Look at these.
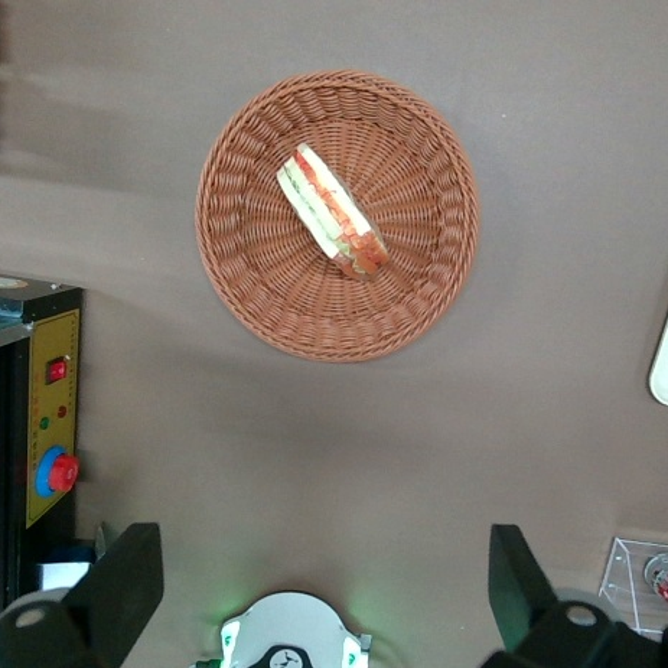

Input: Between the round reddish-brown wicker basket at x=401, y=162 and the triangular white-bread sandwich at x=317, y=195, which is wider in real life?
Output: The round reddish-brown wicker basket.
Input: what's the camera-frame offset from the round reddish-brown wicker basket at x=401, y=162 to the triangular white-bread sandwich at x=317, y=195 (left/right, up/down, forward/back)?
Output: 84 mm left, 54 mm down and 64 mm back.
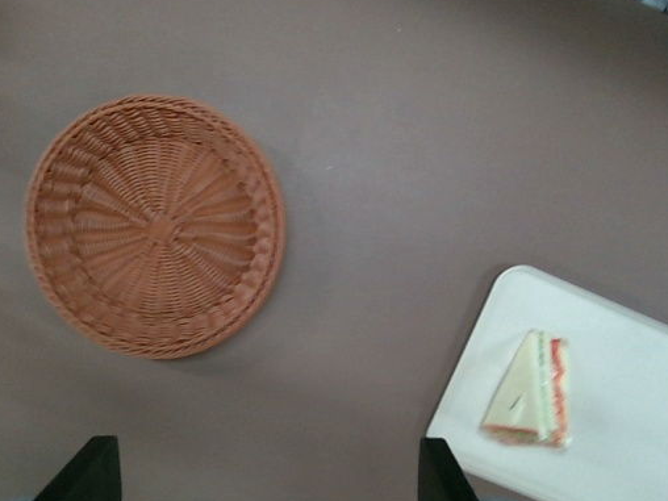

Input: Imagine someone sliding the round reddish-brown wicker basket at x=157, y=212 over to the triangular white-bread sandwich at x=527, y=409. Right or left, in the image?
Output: Right.
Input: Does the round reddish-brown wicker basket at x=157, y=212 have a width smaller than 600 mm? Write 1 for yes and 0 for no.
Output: 1
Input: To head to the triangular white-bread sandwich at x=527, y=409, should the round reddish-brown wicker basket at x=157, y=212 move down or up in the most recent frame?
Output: Down.
